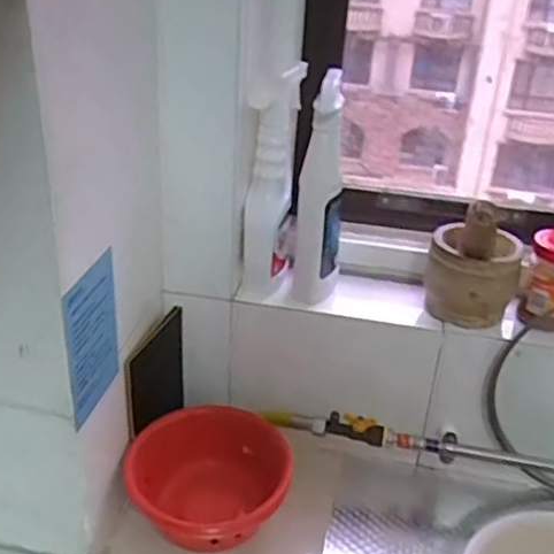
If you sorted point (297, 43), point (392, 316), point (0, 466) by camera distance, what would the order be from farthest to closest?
point (392, 316) → point (297, 43) → point (0, 466)

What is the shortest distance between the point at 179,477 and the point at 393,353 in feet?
0.97

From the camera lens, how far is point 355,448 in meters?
0.94

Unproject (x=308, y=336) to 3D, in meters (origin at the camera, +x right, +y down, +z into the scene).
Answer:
(0.038, 0.071, 0.854)

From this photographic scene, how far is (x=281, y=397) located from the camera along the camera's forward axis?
0.89 meters

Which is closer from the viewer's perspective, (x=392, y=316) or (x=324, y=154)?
(x=324, y=154)

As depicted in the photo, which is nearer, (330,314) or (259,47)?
(259,47)

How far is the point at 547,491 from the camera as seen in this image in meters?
0.89

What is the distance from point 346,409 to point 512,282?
0.25 metres

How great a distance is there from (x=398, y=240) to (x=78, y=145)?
1.339ft

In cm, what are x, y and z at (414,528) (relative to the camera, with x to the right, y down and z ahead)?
(17.1, 31.2, 87.6)

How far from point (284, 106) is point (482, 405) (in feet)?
1.36

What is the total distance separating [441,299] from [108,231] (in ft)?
1.31

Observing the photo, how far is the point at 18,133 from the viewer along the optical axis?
0.54 metres

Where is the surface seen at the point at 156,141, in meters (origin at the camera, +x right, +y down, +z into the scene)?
(-0.135, -0.151, 0.796)

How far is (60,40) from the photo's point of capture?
2.461ft

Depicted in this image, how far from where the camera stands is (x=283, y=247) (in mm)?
849

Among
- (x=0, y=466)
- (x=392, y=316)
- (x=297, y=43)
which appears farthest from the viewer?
(x=392, y=316)

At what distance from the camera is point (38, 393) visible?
67.0cm

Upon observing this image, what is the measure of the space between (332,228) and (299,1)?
0.26 meters

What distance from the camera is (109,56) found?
754 millimetres

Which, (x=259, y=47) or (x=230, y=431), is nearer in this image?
(x=259, y=47)

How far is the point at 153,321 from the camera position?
886 millimetres
